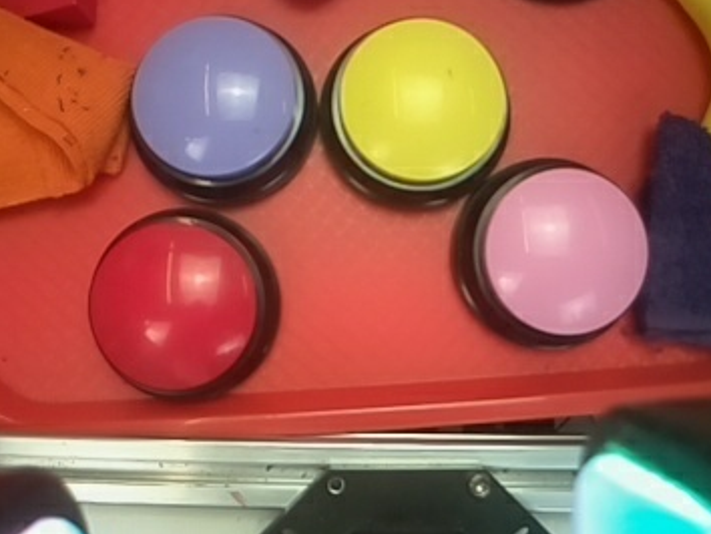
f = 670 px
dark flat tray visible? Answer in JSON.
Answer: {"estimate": false}
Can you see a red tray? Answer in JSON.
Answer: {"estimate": true}
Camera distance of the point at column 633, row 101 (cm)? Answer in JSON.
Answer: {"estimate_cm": 32.1}
